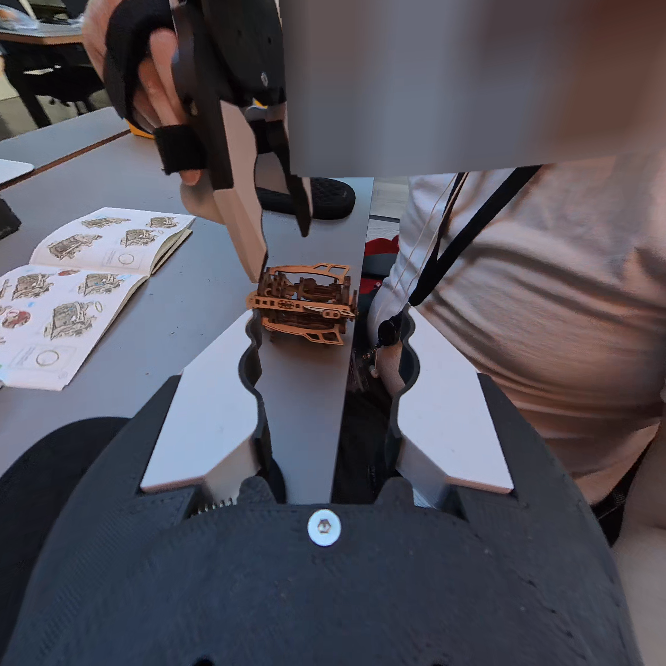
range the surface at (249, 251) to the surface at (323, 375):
132 mm
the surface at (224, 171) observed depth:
153 mm
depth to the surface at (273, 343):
285 mm
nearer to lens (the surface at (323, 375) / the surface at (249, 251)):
The surface at (249, 251)
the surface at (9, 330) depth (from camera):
264 mm
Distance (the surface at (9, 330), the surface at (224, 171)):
284 mm
